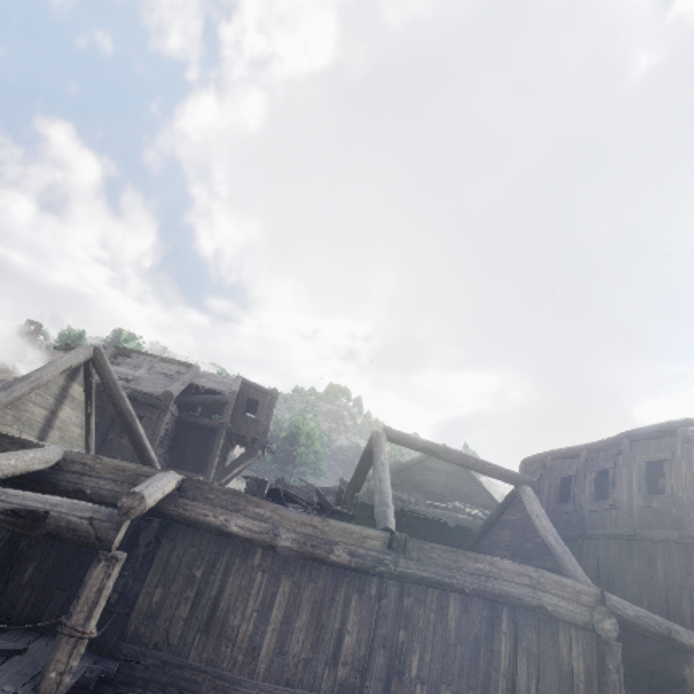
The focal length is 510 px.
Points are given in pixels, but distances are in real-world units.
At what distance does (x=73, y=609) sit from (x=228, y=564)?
304 cm

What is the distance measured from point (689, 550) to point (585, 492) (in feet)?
15.3

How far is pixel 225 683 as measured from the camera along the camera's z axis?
31.3 feet

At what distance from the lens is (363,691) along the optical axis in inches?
385

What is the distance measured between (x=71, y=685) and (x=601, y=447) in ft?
49.7

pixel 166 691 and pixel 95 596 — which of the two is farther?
pixel 166 691

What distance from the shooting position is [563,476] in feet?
60.5

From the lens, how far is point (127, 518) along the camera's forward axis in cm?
816

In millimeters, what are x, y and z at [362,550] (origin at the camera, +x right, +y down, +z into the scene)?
(341, 4087, 10687)

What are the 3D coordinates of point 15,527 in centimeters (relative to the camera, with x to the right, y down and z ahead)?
(-487, 265, 803)

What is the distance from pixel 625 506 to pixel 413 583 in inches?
317

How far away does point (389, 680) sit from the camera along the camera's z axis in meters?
9.95

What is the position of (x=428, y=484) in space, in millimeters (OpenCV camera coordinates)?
(4783, 7922, 30215)

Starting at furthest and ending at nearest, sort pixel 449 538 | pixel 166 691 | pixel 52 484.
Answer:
1. pixel 449 538
2. pixel 52 484
3. pixel 166 691

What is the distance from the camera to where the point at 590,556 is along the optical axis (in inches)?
624

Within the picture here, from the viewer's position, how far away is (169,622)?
9763mm

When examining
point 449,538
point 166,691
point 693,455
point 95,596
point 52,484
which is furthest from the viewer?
point 449,538

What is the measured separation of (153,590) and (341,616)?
11.5 ft

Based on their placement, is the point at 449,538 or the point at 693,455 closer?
the point at 693,455

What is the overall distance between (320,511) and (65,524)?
23.7 ft

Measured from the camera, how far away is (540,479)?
19982mm

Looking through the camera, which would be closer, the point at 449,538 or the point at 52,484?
the point at 52,484

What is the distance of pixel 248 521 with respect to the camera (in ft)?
34.6
